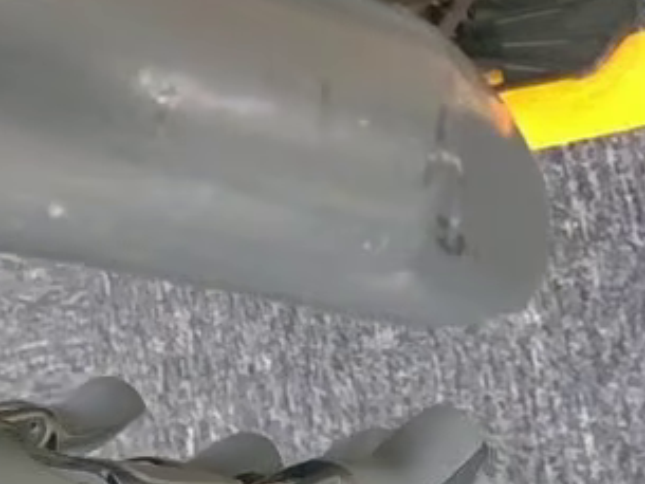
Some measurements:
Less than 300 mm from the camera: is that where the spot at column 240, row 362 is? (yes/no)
No
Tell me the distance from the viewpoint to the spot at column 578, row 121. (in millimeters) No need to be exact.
The camera is 631 mm from the spot at column 578, row 121.
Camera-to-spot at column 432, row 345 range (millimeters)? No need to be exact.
About 665 mm from the camera.
